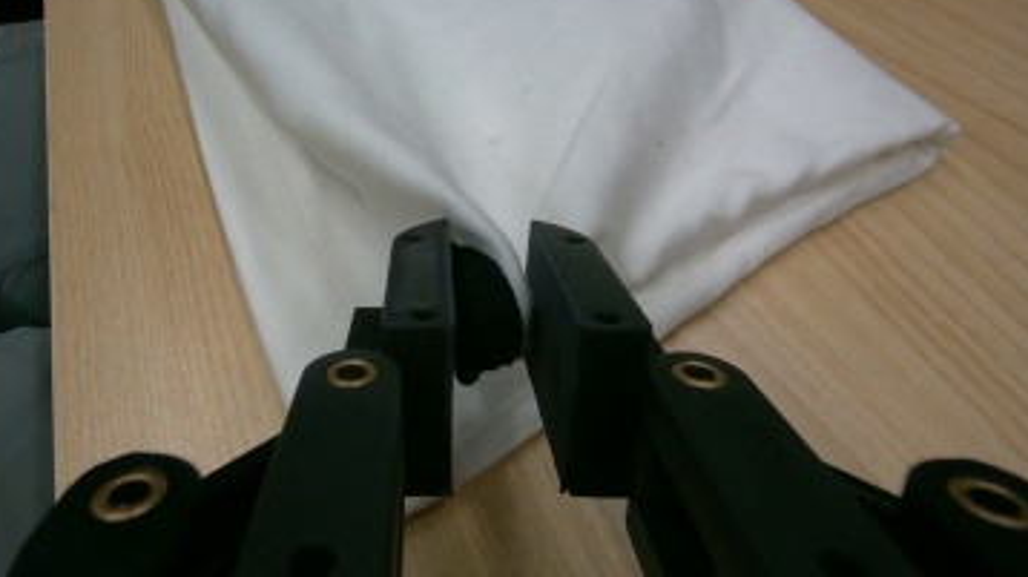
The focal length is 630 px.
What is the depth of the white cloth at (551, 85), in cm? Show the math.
Actual size ≈ 18.9 cm
Edges: (201, 145), (835, 38)
Apparent size = √((835 - 201)² + (145 - 38)²) = 643 px
Depth = focal length · actual size / apparent size = 630 · 18.9 / 643 = 18.5 cm
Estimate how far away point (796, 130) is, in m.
0.16
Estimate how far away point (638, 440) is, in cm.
7.2
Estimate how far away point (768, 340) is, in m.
0.13
